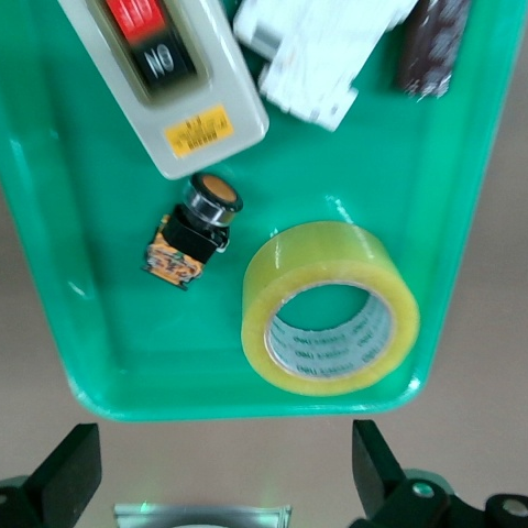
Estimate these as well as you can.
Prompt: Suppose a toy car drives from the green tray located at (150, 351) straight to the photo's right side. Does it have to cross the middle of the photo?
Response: yes

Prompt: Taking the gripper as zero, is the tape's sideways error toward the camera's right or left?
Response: right

